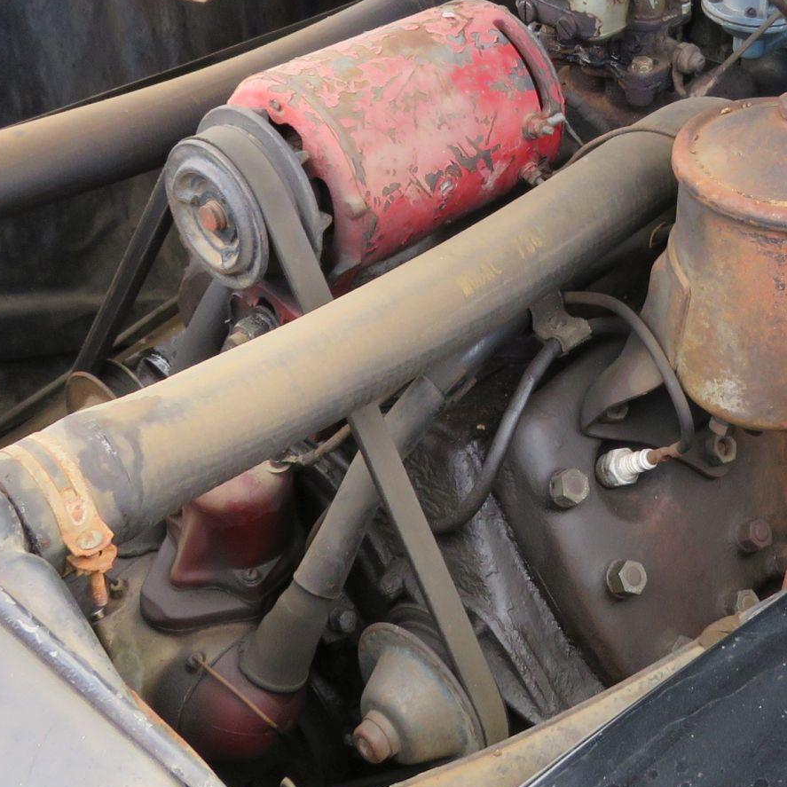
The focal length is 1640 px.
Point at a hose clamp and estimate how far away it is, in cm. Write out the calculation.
Pixel: (76, 518)
Endpoints: (39, 436), (110, 600)
Apparent size = sqrt((110 - 39)**2 + (600 - 436)**2) = 179 px
True size ~ 6.5 cm
Distance from the camera = focal length * true size / apparent size = 1640 * 6.5 / 179 = 59.6 cm
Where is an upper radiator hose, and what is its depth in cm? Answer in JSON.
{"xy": [54, 147], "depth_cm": 86.7}
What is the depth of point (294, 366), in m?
0.681
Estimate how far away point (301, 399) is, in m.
0.677
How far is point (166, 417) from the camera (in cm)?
64.8
